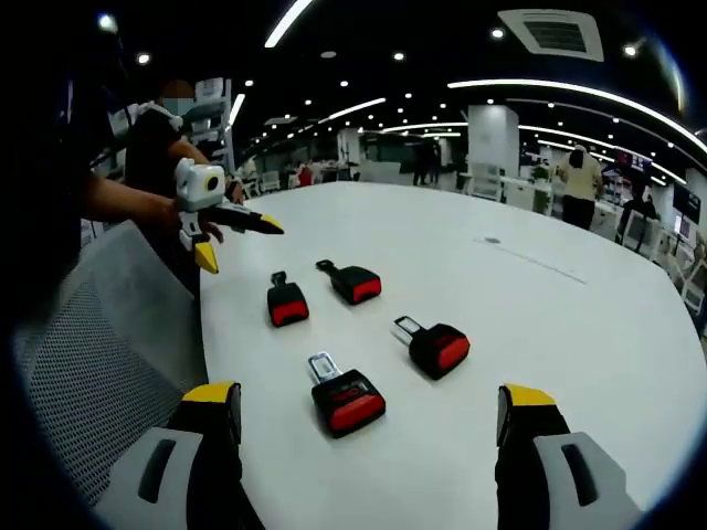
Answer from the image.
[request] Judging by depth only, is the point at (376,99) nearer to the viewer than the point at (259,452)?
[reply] No.
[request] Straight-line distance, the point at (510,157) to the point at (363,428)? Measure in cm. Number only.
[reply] 569.1
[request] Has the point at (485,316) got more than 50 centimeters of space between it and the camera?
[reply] No.
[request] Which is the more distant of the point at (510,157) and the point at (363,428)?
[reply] point at (510,157)
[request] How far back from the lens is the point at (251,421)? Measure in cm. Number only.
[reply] 16.1
